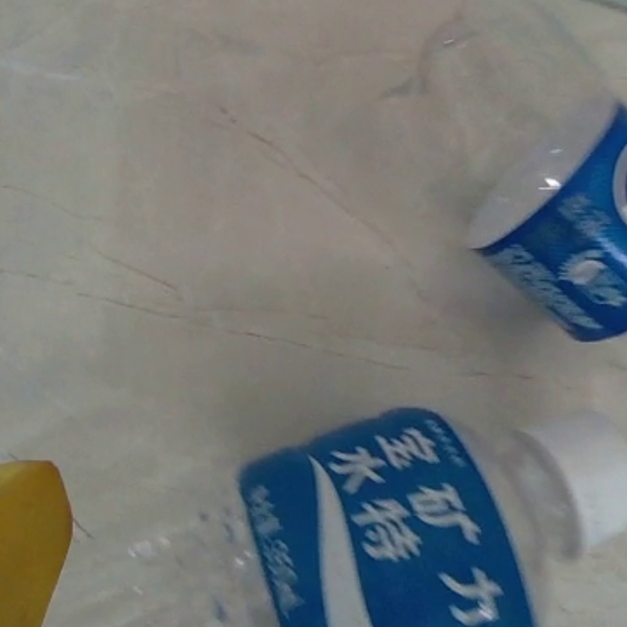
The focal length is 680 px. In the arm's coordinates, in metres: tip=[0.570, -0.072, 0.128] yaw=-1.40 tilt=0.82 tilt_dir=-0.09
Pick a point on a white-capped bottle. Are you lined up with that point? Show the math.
White-capped bottle: at (424, 534)
Going straight down, the gripper lands at: (344, 492)
Error right in the image ~ 0.016 m
Error up in the image ~ -0.008 m
Image right, in the arm's axes = (cos(yaw), sin(yaw)) = (cos(-1.40), sin(-1.40)) = (0.170, -0.985)
Image up, in the arm's axes = (-sin(yaw), cos(yaw)) = (0.985, 0.170)
Move = error right * image right + error up * image up = 0.016 * (0.170, -0.985) + (-0.008) * (0.985, 0.170) = (-0.005, -0.017) m
New position = tip + move = (0.570, -0.072) + (-0.005, -0.017) = (0.565, -0.089) m
Length of the move = sqrt((-0.005)**2 + (-0.017)**2) = 0.018 m
Lined up (within 0.02 m)? 0.018 < 0.02, so yes
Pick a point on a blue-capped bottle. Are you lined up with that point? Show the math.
Blue-capped bottle: at (615, 230)
Going straight down, the gripper lands at: (344, 492)
Error right in the image ~ 0.066 m
Error up in the image ~ 0.059 m
Image right, in the arm's axes = (cos(yaw), sin(yaw)) = (cos(-1.40), sin(-1.40)) = (0.170, -0.985)
Image up, in the arm's axes = (-sin(yaw), cos(yaw)) = (0.985, 0.170)
Move = error right * image right + error up * image up = 0.066 * (0.170, -0.985) + 0.059 * (0.985, 0.170) = (0.069, -0.055) m
New position = tip + move = (0.570, -0.072) + (0.069, -0.055) = (0.639, -0.127) m
Length of the move = sqrt(0.069**2 + (-0.055)**2) = 0.088 m
Lined up (within 0.02 m)? 0.088 >= 0.02, so no
